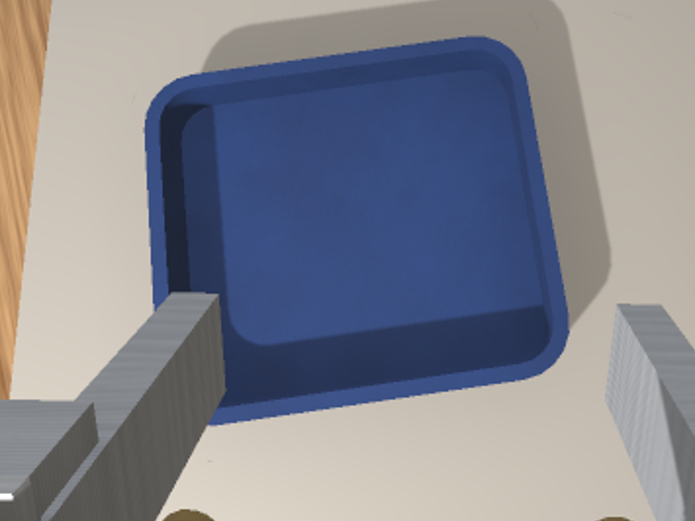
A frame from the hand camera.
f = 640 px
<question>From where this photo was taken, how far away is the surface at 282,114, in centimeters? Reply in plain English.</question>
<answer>The camera is separated from the surface at 282,114 by 27.5 cm.</answer>
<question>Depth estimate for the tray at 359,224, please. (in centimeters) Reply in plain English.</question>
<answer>The tray at 359,224 appears at a camera distance of 26.5 cm.</answer>
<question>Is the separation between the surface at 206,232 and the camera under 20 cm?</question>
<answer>no</answer>
